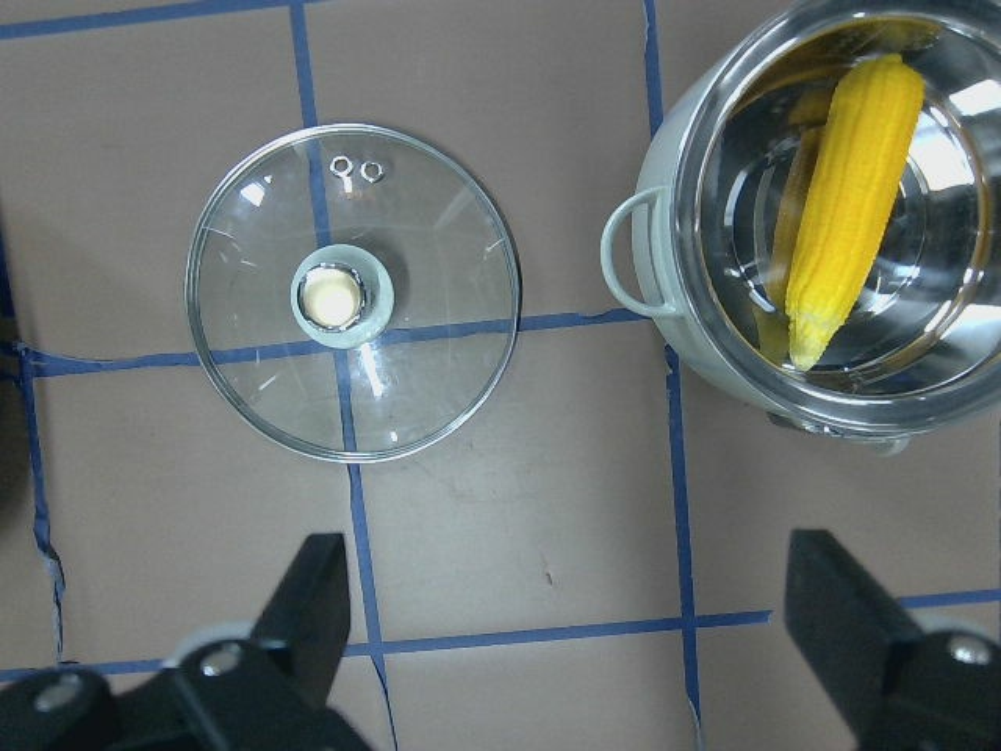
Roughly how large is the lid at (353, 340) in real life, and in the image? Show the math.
Actual size ≈ 23.9 cm
Opposite edges: (353, 124), (353, 460)
Apparent size = 460 - 124 = 336 px
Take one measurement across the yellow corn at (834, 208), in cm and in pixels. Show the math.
Actual size ≈ 4.6 cm
Opposite edges: (806, 200), (886, 223)
Apparent size = √((886 - 806)² + (223 - 200)²) = 83 px
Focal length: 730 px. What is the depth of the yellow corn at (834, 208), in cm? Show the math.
Distance from the camera = focal length · actual size / apparent size = 730 · 4.6 / 83 = 40.5 cm
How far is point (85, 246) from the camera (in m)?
0.521
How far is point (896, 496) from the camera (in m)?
0.537
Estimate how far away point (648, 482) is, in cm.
53.9
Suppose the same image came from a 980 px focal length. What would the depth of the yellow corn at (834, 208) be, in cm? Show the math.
Distance from the camera = focal length · actual size / apparent size = 980 · 4.6 / 83 = 54.3 cm
